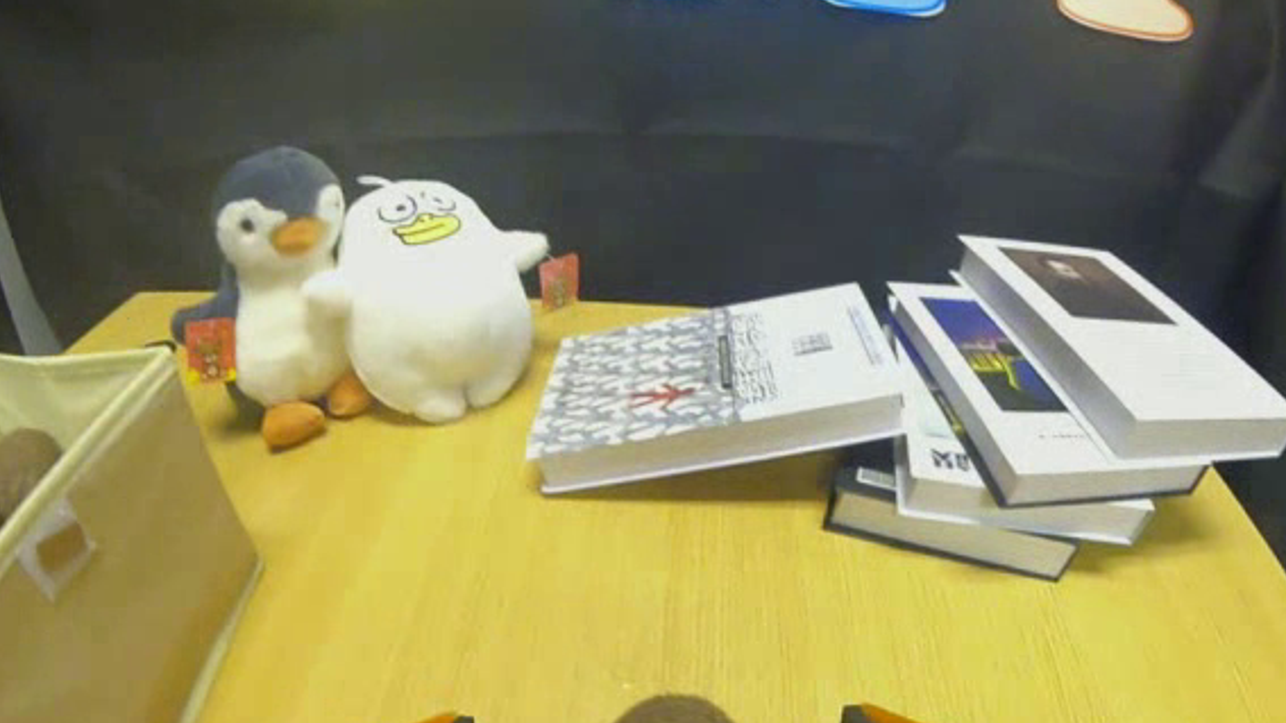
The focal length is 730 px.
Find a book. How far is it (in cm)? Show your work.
Position in the image: (751, 381)
Endpoints: (534, 422), (891, 356)
Apparent size = √((891 − 534)² + (422 − 356)²) = 363 px
Real size ≈ 23.7 cm
Distance from the camera = focal length × real size ÷ apparent size = 730 × 23.7 ÷ 363 = 47.7 cm
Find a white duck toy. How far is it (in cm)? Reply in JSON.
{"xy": [427, 279], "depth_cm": 47.6}
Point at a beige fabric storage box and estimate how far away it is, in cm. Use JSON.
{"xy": [64, 660], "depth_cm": 21.2}
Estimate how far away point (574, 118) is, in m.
0.666
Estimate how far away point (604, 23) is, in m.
0.604
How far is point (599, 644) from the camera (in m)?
0.372
